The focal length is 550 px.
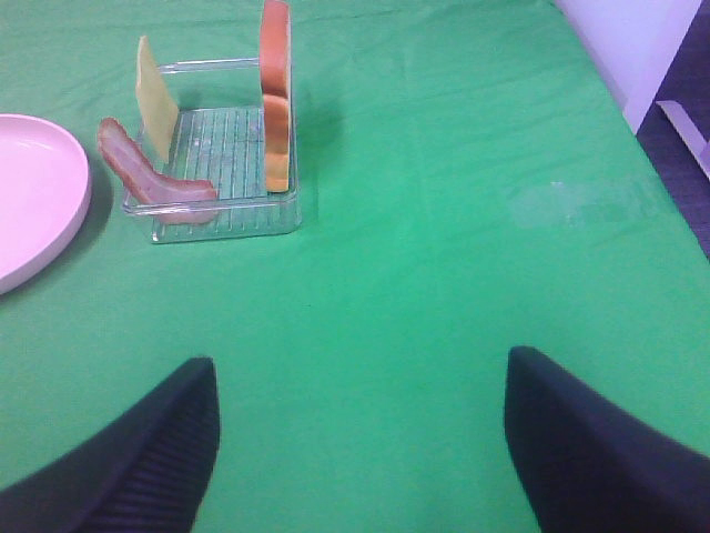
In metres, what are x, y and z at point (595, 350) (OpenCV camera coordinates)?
(0.167, 0.072, 0.389)

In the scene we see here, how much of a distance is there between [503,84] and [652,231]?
0.219m

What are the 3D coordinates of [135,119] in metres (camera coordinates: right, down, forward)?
(-0.218, -0.127, 0.555)

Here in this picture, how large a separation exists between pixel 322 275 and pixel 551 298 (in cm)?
17.4

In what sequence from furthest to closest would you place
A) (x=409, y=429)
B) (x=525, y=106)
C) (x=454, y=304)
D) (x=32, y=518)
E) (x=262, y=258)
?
1. (x=525, y=106)
2. (x=262, y=258)
3. (x=454, y=304)
4. (x=409, y=429)
5. (x=32, y=518)

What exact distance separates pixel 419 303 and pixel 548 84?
30.9 cm

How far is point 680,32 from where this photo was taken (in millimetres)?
568

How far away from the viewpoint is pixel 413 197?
0.483 metres

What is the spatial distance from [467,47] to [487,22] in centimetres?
5.8

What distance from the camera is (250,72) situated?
1.970 feet

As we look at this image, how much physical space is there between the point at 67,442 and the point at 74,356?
0.061 m

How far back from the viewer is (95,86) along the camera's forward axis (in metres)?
0.590

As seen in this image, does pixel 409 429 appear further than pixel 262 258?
No

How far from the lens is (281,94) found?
41.5 centimetres

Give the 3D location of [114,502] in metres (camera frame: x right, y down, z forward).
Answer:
(-0.030, 0.032, 0.071)

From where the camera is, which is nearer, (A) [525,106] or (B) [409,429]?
(B) [409,429]

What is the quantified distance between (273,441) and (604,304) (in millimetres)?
256

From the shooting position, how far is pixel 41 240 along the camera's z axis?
454 millimetres

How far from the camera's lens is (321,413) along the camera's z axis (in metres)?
0.363

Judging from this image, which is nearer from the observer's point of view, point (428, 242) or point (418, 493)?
point (418, 493)

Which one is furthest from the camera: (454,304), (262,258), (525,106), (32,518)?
(525,106)

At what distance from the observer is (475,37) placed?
2.094 feet

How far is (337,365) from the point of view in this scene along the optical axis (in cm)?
38.4
